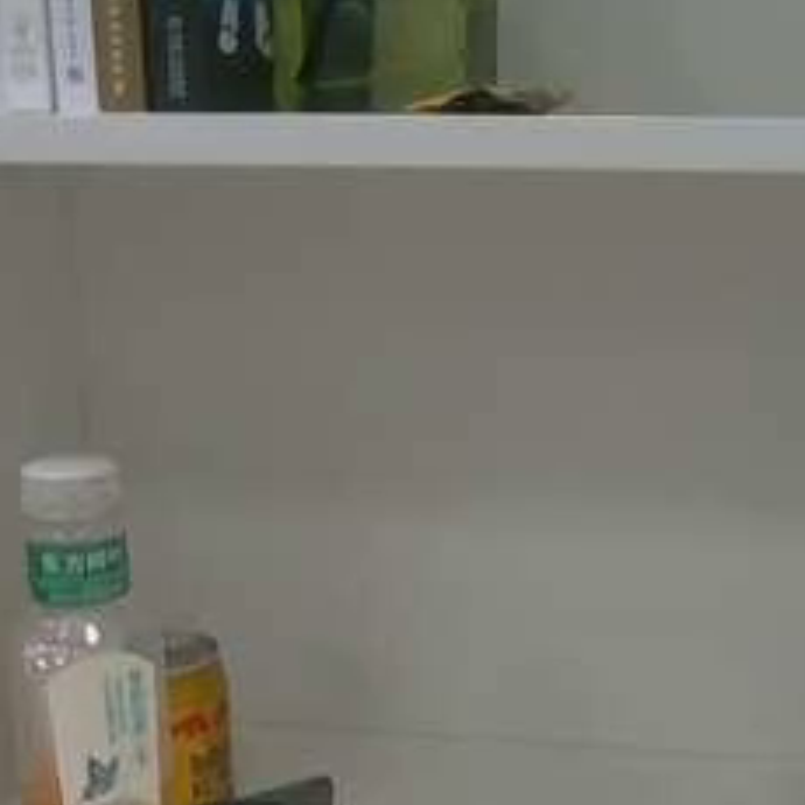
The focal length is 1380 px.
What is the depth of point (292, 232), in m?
0.74
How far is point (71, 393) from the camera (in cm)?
76.7
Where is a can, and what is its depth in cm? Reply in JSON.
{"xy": [197, 687], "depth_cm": 66.7}
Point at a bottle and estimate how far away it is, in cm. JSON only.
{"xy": [85, 698], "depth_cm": 57.1}
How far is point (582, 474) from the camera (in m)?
0.75
